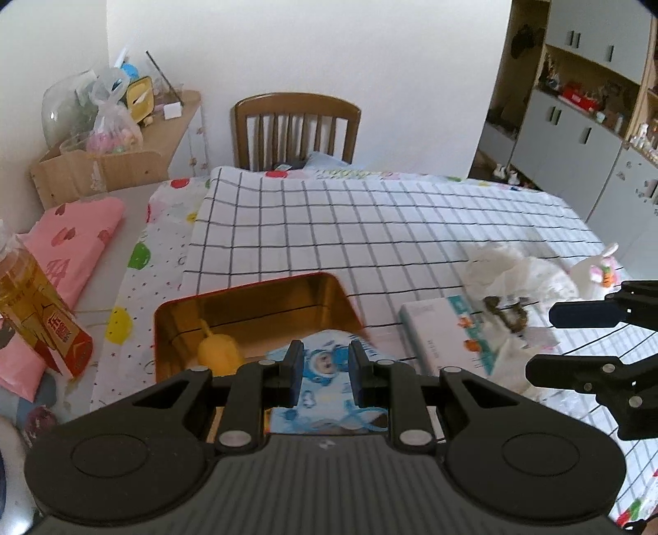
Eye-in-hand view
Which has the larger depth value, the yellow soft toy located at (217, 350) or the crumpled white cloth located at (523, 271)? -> the crumpled white cloth
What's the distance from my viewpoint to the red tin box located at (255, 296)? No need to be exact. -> ~12 in
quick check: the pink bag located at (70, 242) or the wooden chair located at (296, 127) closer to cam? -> the pink bag
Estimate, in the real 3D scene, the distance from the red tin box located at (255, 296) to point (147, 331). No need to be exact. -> ~5 in
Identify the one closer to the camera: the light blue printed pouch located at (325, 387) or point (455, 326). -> the light blue printed pouch located at (325, 387)
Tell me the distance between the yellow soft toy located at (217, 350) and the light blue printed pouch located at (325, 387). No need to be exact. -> ~4 in
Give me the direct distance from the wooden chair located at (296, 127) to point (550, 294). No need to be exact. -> ~40 in
